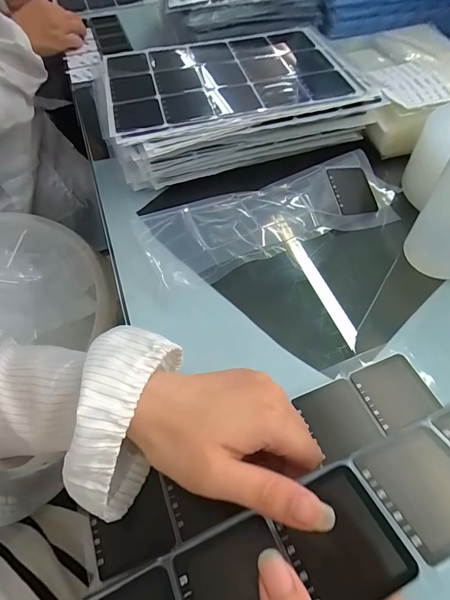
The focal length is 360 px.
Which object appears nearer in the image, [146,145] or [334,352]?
[334,352]

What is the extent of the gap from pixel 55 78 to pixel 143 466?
93.6 centimetres

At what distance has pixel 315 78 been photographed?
16.66 inches

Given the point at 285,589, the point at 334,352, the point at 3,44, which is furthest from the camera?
the point at 3,44

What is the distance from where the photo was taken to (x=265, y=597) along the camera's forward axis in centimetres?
16.1

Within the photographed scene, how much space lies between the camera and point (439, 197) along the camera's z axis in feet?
0.992

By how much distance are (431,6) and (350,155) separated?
32.3cm

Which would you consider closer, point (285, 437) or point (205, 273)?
point (285, 437)

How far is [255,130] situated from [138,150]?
0.126 metres

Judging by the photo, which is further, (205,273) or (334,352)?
(205,273)

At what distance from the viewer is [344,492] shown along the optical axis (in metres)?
0.189

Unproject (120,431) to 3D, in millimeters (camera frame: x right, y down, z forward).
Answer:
(-60, 76, 209)

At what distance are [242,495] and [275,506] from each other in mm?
17

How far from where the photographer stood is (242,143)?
1.323ft

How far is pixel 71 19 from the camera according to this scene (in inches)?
24.00

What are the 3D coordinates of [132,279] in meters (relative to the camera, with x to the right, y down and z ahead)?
(-0.091, -0.020, 0.359)

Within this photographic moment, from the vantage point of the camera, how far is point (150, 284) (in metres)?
0.356

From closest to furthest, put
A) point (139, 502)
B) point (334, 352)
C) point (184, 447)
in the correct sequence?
point (184, 447) < point (139, 502) < point (334, 352)

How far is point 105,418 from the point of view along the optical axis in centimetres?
20.5

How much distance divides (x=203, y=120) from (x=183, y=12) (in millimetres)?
228

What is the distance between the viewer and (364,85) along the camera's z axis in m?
0.415

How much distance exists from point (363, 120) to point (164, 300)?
0.312 m

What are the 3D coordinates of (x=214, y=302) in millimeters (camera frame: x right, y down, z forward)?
(-9, 2, 339)
